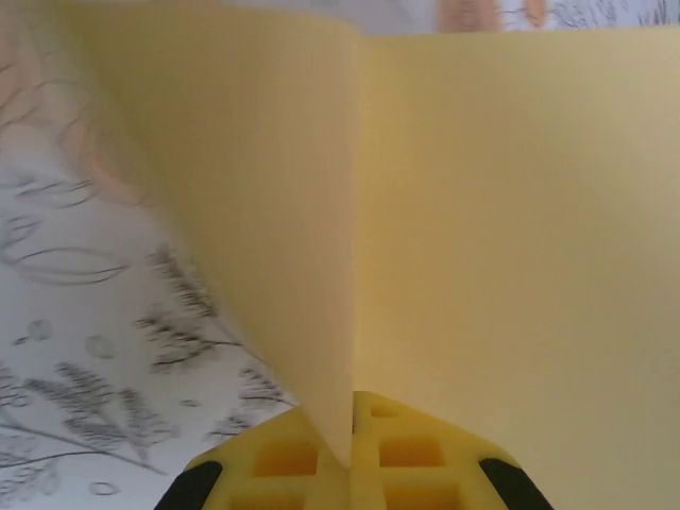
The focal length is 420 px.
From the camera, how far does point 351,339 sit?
0.14 m

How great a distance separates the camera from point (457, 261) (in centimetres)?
15.2

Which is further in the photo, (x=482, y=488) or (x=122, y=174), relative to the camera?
(x=122, y=174)

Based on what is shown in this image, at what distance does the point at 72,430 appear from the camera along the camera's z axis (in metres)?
0.10

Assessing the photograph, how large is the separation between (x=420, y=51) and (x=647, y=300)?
0.14 metres

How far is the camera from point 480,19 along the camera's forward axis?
0.17 m

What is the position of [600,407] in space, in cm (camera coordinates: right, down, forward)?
(10.7, 6.3, 17.0)

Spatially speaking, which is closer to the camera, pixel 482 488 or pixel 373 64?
pixel 482 488

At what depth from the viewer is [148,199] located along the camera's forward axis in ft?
0.34

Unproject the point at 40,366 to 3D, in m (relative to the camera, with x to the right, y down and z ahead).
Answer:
(-0.068, 0.025, 0.093)

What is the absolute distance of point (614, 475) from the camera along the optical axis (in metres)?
0.17

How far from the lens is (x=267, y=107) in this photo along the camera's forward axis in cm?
11.5

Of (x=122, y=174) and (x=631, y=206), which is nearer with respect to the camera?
(x=122, y=174)

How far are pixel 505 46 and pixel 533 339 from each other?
116mm

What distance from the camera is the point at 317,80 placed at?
0.406ft

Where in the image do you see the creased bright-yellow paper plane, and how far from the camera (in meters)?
[478, 213], 0.156 meters

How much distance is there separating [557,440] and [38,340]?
179mm

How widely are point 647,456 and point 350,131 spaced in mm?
188
